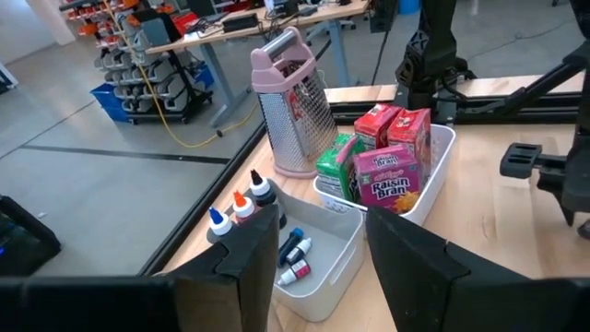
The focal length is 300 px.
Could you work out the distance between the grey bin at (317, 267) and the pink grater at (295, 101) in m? 0.27 m
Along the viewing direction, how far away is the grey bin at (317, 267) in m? 0.43 m
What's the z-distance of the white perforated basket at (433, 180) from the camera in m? 0.39 m
